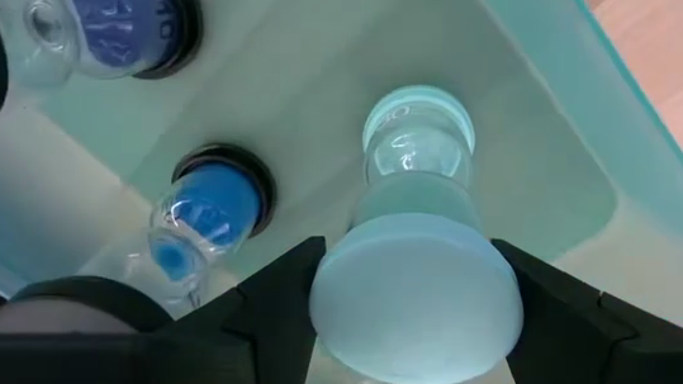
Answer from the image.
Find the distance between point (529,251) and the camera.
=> approximately 186 millimeters
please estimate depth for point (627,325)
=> approximately 60 millimeters
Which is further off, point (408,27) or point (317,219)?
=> point (317,219)
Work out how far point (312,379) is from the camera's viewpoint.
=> approximately 234 millimeters
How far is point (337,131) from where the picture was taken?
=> approximately 172 millimeters
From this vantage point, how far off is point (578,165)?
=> approximately 166 millimeters
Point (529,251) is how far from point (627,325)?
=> approximately 134 millimeters
